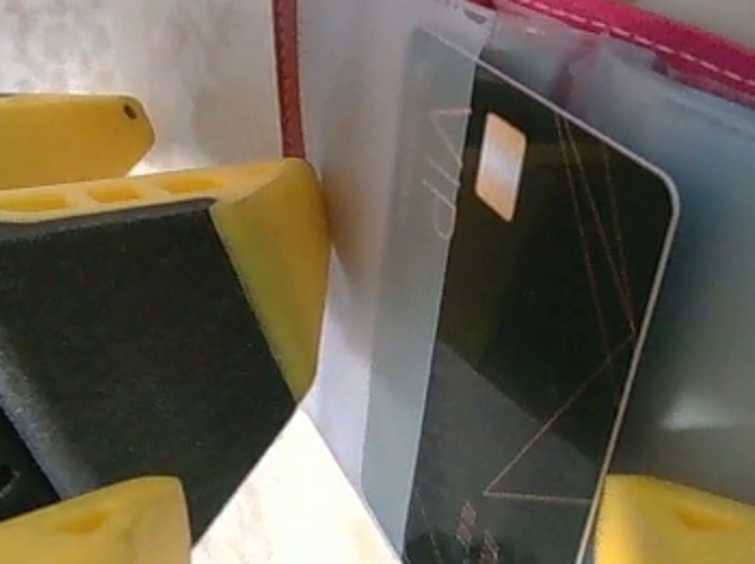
Getting the TCP in line with the black credit card takes 1.9 cm to the right and 2.8 cm up.
The black credit card lies ahead of the gripper tips, along the gripper axis, by 1.7 cm.
